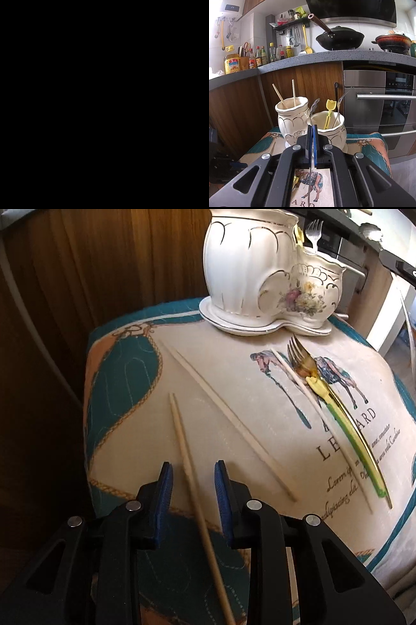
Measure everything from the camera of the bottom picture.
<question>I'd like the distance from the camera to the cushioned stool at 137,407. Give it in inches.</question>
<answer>5.9 inches.</answer>
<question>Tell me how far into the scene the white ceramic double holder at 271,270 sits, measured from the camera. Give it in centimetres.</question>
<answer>12.9 centimetres.</answer>
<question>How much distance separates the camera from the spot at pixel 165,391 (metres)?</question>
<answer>0.162 metres.</answer>
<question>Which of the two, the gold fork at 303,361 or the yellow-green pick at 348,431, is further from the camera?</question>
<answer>The gold fork.</answer>
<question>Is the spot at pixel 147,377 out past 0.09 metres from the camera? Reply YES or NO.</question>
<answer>YES.</answer>
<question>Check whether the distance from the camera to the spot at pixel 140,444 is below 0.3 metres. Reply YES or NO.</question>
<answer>YES.</answer>
